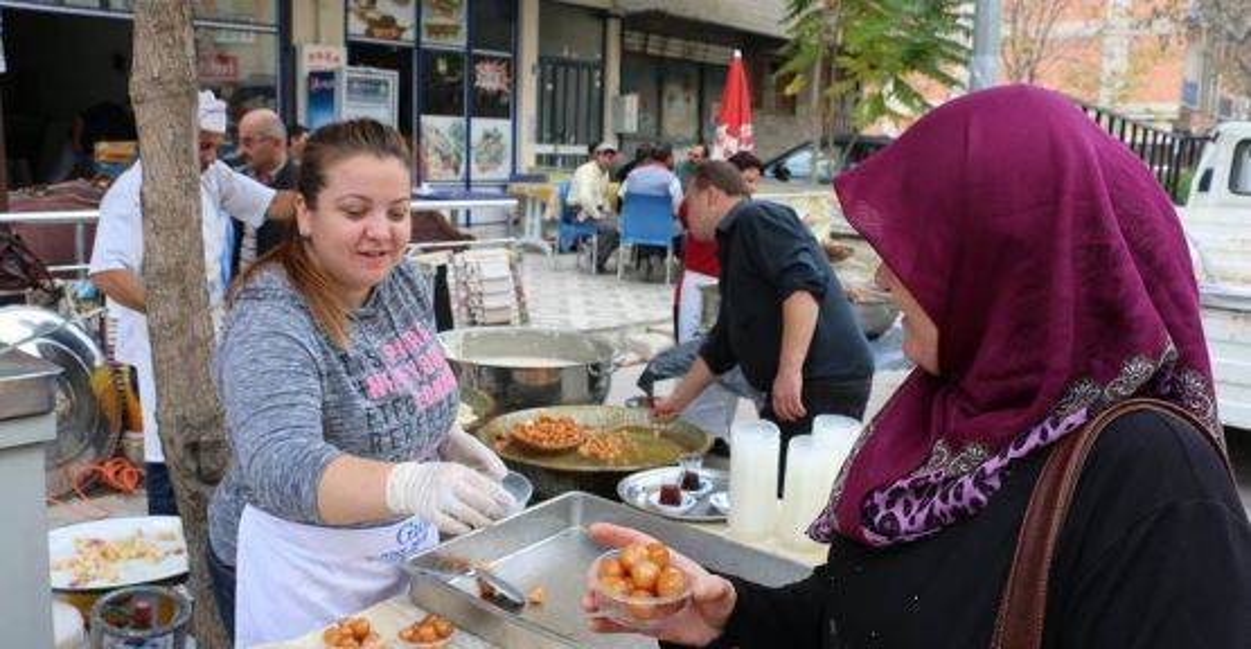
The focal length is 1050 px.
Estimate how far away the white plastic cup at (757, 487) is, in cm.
269.1
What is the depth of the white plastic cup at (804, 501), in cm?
260.2
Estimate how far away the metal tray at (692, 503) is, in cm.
306.0
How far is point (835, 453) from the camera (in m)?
2.602
